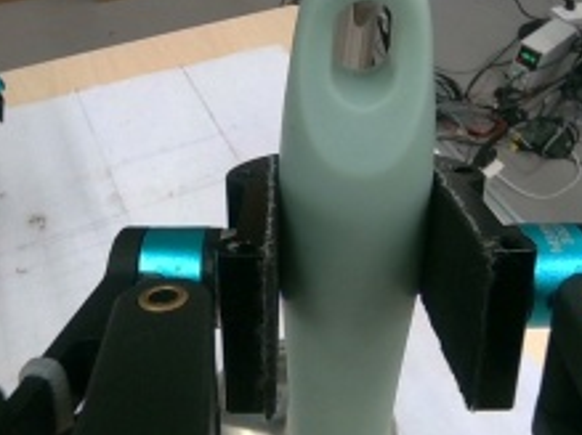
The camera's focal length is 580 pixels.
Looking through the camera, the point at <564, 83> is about 166.2 centimetres away.
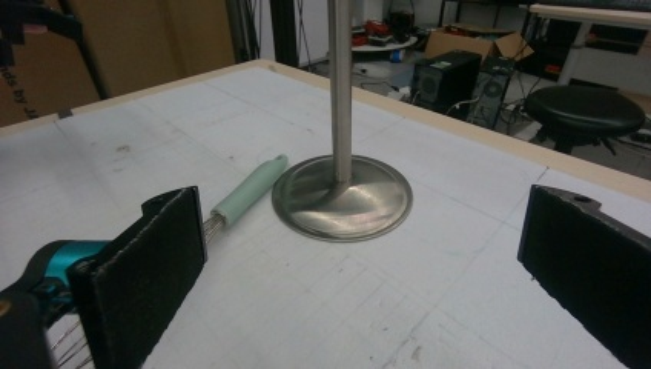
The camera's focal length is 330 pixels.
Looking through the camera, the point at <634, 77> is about 174.9 centimetres away.
